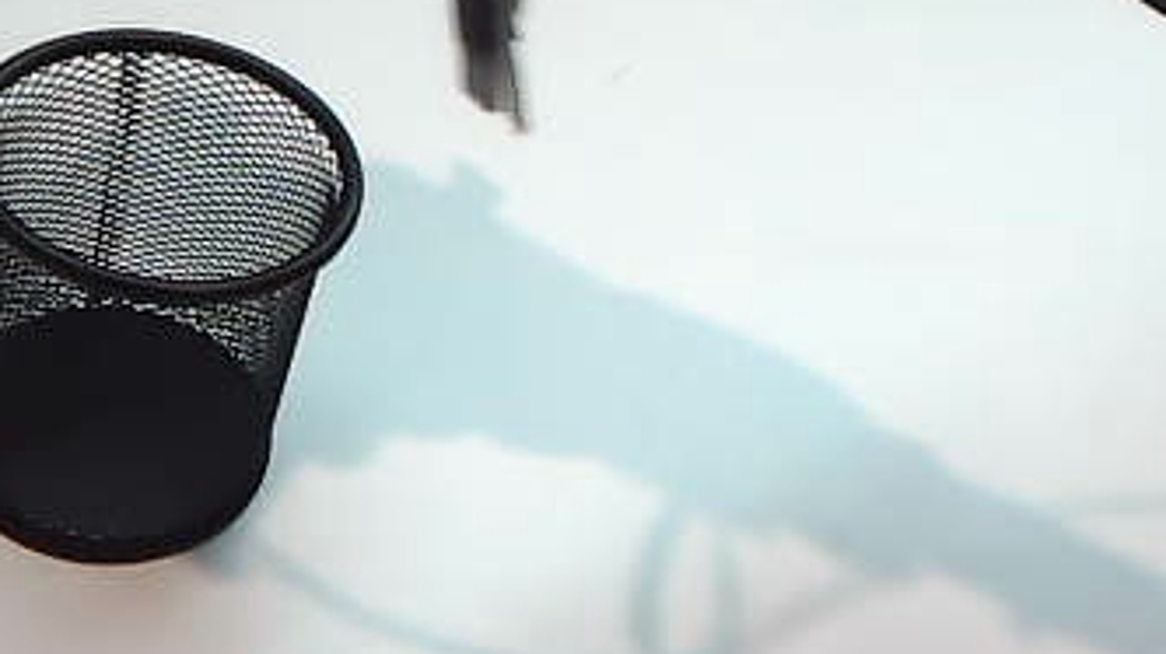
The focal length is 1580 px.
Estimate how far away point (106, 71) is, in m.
0.386
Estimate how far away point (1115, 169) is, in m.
0.656
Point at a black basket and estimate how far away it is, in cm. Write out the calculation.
Pixel: (166, 194)
Opposite edges: (138, 556), (164, 32)
Size in the image = √((164 - 138)² + (556 - 32)²) = 525 px
True size ≈ 12.8 cm
Depth = focal length · true size / size in the image = 1580 · 12.8 / 525 = 38.5 cm
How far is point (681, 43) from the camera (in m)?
0.644
